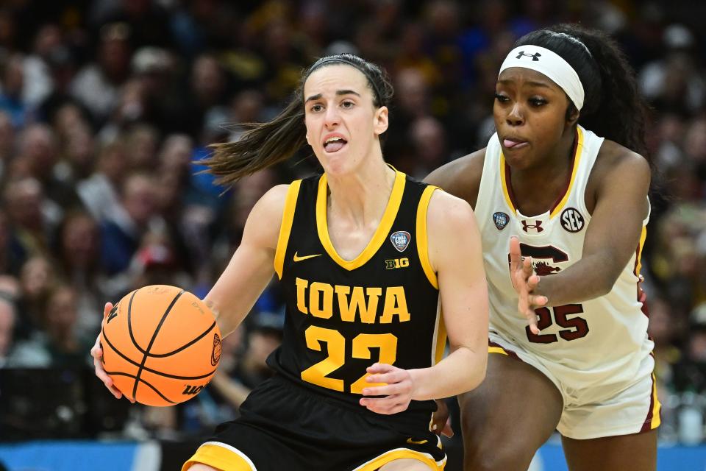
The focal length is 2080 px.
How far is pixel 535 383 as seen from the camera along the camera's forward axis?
8102mm

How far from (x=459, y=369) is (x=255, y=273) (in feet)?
3.63

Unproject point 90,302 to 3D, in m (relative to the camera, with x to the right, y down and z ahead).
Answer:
(-1.98, 0.50, 15.63)

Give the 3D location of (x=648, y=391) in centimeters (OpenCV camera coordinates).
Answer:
(121, 64, 854)

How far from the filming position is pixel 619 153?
799 centimetres

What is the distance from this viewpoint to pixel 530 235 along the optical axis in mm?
8109

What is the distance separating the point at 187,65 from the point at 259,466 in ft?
44.4

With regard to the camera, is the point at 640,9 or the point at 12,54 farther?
the point at 640,9

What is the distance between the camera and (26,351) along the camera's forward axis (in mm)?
13953

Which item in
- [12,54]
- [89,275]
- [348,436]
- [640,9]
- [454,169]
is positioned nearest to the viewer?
[348,436]

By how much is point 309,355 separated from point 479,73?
14.1m

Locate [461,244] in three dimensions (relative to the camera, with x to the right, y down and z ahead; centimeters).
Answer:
(37, 3, 711)

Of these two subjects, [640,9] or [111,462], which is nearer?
[111,462]

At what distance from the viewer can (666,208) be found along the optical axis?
59.9ft

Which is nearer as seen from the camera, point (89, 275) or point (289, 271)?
point (289, 271)

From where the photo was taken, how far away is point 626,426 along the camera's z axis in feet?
27.5

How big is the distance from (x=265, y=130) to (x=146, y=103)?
424 inches

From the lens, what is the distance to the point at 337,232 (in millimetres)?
7500

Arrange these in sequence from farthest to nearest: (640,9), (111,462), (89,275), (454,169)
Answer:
(640,9), (89,275), (111,462), (454,169)

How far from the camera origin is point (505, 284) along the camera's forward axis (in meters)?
8.31

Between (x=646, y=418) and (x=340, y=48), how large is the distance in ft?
40.7

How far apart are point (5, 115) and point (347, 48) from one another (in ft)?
14.9

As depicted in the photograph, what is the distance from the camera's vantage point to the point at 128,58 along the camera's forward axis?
64.6 ft
